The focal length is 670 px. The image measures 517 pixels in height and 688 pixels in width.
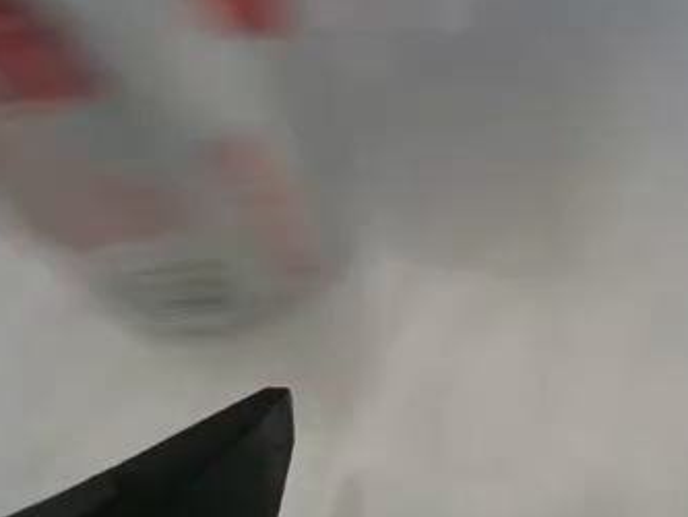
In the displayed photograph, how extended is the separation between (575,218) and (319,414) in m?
0.080

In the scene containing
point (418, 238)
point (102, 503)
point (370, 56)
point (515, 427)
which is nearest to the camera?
point (102, 503)

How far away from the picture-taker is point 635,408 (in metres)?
0.142

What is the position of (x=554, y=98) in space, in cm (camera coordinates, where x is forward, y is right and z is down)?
(18.2, 5.8, -4.4)

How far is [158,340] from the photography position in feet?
0.537

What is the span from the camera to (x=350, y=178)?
17.8cm

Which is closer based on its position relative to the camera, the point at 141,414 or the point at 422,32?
the point at 141,414

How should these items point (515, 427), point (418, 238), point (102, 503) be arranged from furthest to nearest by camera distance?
point (418, 238) → point (515, 427) → point (102, 503)

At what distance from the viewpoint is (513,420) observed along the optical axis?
0.473ft

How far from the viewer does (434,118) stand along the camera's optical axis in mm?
183

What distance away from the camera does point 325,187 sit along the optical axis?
0.178 meters

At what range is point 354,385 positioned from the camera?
0.502 ft

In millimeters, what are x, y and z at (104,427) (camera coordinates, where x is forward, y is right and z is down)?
(157, -54, 39)

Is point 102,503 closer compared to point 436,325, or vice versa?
point 102,503

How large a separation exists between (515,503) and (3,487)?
11.3 cm

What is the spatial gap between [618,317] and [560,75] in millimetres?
73

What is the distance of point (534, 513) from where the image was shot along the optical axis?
0.135 m

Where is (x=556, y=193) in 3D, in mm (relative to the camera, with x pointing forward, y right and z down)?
(168, 55, -17)

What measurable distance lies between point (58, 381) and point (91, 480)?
3.73 inches

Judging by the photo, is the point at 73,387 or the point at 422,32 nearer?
the point at 73,387

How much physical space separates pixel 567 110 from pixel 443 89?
35 millimetres

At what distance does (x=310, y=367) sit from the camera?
0.156 meters
